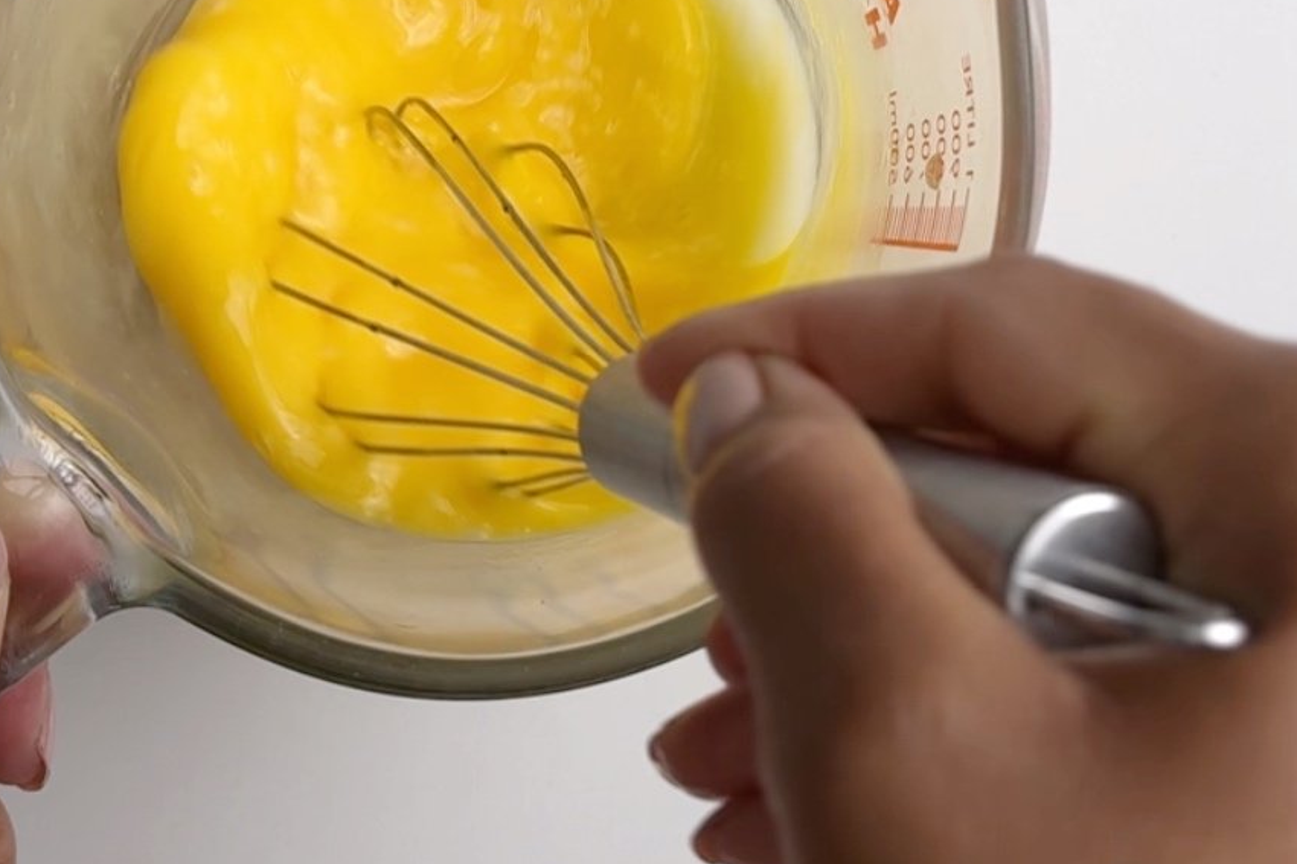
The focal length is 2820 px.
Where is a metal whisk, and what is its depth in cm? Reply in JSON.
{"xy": [634, 451], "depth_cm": 31.2}
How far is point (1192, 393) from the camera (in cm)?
27.5
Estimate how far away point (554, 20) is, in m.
0.428
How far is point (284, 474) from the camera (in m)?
0.408
